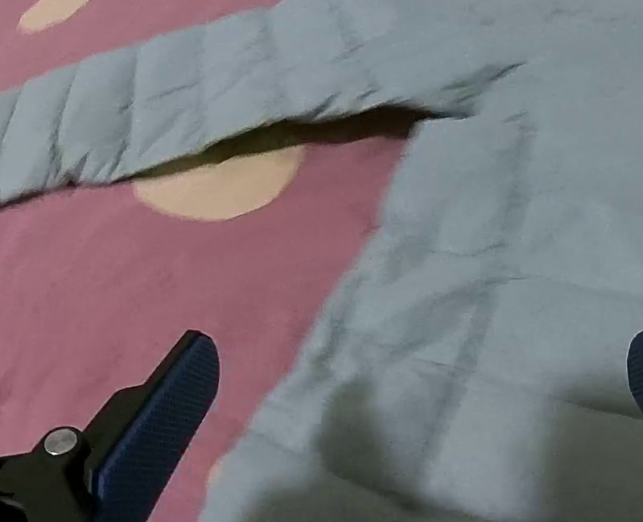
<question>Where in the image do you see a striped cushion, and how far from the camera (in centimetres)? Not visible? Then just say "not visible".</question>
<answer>not visible</answer>
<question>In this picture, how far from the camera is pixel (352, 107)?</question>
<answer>Depth: 25.0 centimetres.</answer>
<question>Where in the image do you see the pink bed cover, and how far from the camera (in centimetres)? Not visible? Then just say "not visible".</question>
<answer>(117, 322), 22.2 centimetres</answer>
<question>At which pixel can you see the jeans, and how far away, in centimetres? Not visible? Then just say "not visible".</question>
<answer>not visible</answer>
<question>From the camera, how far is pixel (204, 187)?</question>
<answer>Close to 26.0 centimetres.</answer>
